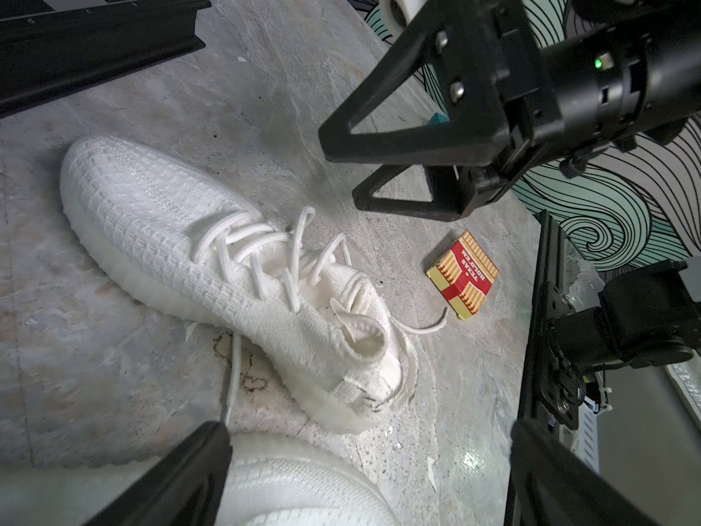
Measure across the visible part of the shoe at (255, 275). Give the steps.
Physical size ≈ 23.1 cm
Edges: (70, 148), (414, 384)
Apparent size = sqrt((414 - 70)^2 + (384 - 148)^2) = 417 px
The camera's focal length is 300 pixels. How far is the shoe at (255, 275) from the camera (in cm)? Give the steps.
Depth = focal length * physical size / apparent size = 300 * 23.1 / 417 = 16.6 cm
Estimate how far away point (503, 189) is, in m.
0.188
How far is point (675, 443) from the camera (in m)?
0.500
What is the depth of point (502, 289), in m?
0.402
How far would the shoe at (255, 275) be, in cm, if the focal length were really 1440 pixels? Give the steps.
Depth = focal length * physical size / apparent size = 1440 * 23.1 / 417 = 79.8 cm
